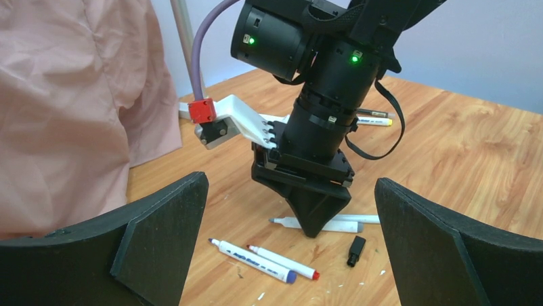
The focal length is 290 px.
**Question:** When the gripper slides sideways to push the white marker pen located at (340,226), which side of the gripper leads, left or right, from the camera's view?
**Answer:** right

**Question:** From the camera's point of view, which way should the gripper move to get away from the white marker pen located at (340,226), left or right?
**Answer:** left

